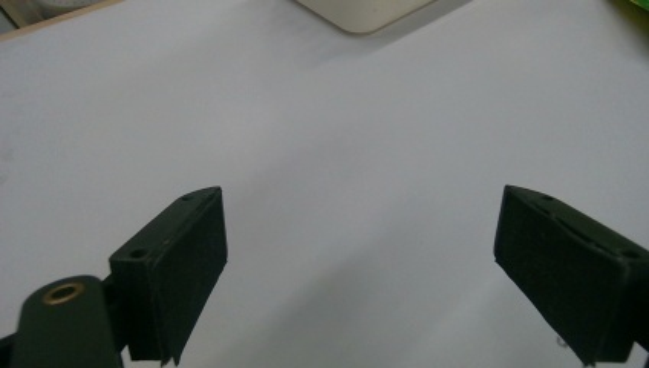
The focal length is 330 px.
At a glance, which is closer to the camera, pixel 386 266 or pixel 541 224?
pixel 541 224

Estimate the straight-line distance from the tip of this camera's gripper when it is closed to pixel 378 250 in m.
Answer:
0.053

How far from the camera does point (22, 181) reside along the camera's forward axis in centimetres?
19.6

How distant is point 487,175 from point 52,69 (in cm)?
32.7

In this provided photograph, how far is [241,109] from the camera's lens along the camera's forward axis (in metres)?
0.221

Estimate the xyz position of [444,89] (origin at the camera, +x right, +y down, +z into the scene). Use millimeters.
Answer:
(80, -63, 222)

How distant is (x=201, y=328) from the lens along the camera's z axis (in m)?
0.142

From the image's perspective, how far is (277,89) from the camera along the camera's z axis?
0.231m

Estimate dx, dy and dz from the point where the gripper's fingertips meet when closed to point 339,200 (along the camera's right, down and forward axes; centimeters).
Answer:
(-0.2, 0.1, 6.2)

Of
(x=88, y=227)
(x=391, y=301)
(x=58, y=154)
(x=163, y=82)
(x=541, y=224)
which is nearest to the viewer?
(x=541, y=224)

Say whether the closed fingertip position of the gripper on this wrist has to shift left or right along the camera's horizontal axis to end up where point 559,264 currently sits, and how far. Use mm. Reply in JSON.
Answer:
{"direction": "right", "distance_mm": 44}

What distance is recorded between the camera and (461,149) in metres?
0.191

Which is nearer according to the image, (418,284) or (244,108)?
(418,284)

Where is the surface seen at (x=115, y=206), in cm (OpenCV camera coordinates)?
(-11.5, 1.2, 18.2)

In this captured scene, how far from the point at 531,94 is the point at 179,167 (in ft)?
0.741

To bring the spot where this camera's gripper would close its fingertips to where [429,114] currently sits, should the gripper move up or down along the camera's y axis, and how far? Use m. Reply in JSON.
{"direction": "up", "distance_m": 0.051}

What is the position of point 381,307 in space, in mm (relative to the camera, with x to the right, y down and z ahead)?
(25, 53, 143)

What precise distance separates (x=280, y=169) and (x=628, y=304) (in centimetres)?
15.5

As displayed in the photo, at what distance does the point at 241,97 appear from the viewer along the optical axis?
0.229 metres

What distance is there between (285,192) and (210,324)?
2.88 inches

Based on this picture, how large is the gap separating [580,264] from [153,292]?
0.087 metres

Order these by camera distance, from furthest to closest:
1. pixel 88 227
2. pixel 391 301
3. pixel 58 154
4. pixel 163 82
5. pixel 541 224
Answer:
pixel 163 82, pixel 58 154, pixel 88 227, pixel 391 301, pixel 541 224

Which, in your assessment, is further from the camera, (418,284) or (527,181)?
(527,181)

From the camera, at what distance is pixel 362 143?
198 mm

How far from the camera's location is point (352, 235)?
16.4 cm

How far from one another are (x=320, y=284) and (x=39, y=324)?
4.29 inches

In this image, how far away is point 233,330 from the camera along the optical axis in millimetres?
141
